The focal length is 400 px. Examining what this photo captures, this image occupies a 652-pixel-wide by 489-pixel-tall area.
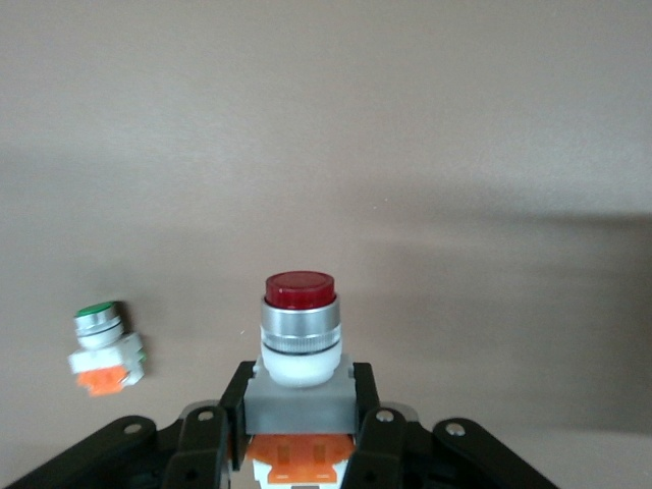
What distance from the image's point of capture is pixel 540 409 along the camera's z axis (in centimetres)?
31.0

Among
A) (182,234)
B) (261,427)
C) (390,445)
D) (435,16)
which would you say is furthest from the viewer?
(182,234)

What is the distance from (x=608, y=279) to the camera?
289mm

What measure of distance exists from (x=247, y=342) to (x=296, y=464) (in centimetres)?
18.2

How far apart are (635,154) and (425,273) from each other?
166 millimetres

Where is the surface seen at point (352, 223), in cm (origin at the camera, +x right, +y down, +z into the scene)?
(1.7, -1.8, 28.7)

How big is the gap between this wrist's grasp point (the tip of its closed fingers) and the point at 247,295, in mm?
148

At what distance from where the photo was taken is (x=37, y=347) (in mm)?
313

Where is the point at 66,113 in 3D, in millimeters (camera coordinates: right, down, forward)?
(-187, -96, 278)

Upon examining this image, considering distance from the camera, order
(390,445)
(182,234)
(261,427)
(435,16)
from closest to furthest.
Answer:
(390,445), (261,427), (435,16), (182,234)

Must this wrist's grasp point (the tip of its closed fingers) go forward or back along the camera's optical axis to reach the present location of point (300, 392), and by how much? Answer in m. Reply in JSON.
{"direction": "back", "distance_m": 0.034}

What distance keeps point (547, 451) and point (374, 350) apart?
0.545 ft

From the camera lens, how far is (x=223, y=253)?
29.4 cm

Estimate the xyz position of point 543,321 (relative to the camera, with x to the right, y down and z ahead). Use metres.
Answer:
(0.162, 0.055, 0.297)

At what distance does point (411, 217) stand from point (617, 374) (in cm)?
20.4

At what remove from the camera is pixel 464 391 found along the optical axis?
0.310 m

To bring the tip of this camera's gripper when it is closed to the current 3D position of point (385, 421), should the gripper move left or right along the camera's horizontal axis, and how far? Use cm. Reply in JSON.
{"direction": "right", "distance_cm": 2.7}

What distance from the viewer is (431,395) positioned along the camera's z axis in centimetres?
31.1

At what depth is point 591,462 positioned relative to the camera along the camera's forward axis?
0.317m

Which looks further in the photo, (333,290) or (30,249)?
(30,249)

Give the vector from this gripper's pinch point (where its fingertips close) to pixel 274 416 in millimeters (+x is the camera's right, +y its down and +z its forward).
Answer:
(-8, -7, -35)

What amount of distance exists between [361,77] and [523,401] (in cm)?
27.5

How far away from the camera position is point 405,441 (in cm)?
10.9

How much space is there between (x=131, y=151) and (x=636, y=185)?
0.360 m

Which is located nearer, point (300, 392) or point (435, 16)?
point (300, 392)

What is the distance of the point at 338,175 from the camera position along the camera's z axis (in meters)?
0.281
